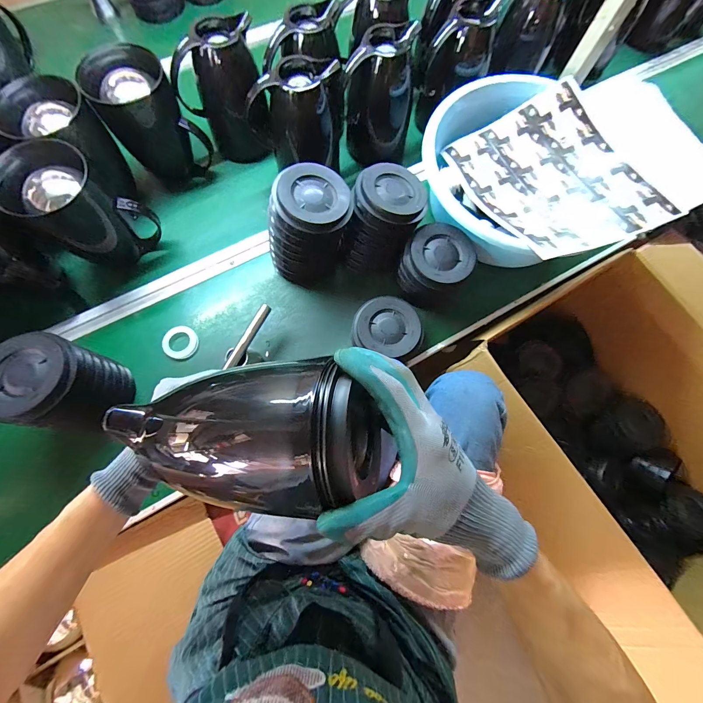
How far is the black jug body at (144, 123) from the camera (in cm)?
59.6
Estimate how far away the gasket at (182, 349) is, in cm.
57.1
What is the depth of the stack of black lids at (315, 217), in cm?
55.5
